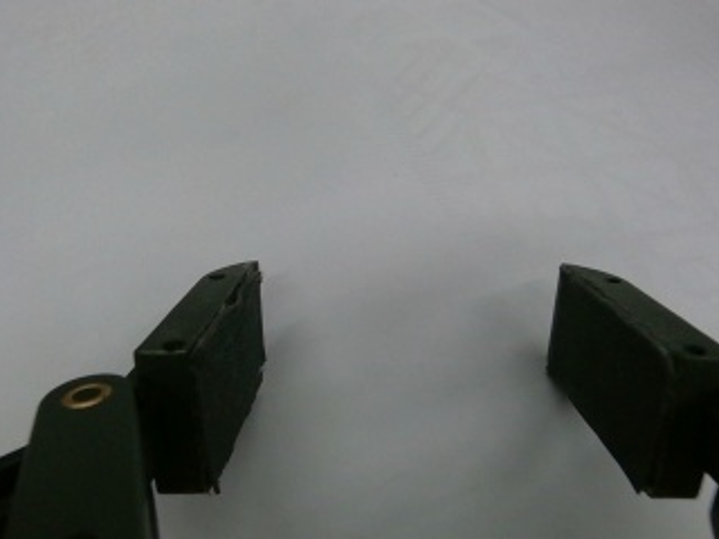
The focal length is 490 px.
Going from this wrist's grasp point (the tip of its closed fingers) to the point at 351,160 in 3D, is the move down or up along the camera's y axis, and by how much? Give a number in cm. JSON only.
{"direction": "up", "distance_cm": 3.9}

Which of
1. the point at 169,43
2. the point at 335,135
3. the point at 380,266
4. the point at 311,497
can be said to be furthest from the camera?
the point at 169,43

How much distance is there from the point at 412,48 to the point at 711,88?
9.6cm

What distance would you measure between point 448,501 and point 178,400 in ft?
0.192

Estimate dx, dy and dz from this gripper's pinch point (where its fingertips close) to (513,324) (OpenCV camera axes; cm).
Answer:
(2.6, 0.5, 0.0)

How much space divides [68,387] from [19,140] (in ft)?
0.387

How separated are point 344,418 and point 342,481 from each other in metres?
0.012

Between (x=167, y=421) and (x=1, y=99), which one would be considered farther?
(x=1, y=99)

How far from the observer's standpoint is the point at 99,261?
0.124m

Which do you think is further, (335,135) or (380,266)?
(335,135)

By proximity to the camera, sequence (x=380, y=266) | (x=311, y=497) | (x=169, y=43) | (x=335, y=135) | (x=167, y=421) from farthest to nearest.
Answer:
(x=169, y=43) → (x=335, y=135) → (x=380, y=266) → (x=311, y=497) → (x=167, y=421)

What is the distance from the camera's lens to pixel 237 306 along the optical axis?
0.081 meters

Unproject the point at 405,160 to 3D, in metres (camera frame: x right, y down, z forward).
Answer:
(0.013, -0.031, 0.139)

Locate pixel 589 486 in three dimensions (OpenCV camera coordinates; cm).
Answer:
(4.6, 4.3, 9.6)

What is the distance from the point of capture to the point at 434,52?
163 millimetres

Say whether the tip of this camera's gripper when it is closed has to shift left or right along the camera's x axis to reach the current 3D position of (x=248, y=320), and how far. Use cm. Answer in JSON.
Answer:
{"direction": "left", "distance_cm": 3.0}

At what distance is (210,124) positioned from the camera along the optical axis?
148mm

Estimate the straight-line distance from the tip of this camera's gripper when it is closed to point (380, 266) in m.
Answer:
0.013

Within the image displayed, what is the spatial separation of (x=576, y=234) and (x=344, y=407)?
0.074 metres

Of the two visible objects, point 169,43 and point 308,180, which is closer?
point 308,180

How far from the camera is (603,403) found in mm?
74

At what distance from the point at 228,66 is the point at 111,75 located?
3.8 centimetres

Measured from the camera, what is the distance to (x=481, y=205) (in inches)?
5.15

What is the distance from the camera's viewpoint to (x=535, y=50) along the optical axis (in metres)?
0.163

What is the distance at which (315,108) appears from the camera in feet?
0.493

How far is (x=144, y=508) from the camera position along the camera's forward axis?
47 millimetres

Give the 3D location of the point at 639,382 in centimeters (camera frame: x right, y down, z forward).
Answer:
(3.8, 1.5, 6.5)
